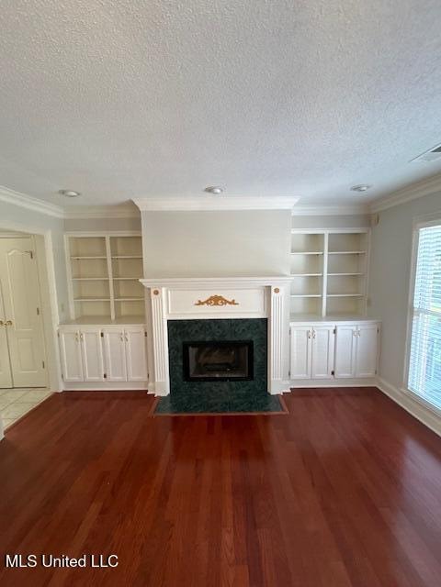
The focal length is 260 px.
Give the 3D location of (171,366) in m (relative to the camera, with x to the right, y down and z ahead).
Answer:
(-0.67, 1.00, 3.56)

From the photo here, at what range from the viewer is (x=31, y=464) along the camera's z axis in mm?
2357

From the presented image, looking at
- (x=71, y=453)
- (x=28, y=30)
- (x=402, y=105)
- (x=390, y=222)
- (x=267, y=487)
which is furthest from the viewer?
(x=390, y=222)

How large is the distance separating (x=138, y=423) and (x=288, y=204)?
127 inches

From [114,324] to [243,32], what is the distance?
3.45 metres

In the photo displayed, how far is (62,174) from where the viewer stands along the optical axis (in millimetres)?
2361

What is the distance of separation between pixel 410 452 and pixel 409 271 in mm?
1920

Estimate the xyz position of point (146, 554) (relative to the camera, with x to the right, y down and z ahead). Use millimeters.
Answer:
(-451, 1593, 1589)

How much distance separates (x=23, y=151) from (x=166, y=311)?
2.13 metres

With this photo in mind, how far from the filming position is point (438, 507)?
1888mm

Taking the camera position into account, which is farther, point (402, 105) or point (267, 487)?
point (267, 487)

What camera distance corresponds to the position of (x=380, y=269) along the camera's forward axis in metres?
3.64

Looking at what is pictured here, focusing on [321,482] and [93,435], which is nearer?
[321,482]

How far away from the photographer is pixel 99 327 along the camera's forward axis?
3.63m

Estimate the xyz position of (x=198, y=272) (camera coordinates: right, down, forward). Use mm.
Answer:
(-291, -278, 3510)

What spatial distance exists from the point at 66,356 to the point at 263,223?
130 inches

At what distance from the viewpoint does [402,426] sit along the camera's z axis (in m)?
2.83

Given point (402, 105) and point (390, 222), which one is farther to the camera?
point (390, 222)

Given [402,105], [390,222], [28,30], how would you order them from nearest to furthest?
[28,30] < [402,105] < [390,222]

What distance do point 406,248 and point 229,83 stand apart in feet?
9.69

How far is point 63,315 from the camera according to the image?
3828 millimetres

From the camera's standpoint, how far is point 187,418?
3.05 m

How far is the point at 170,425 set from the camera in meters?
2.93
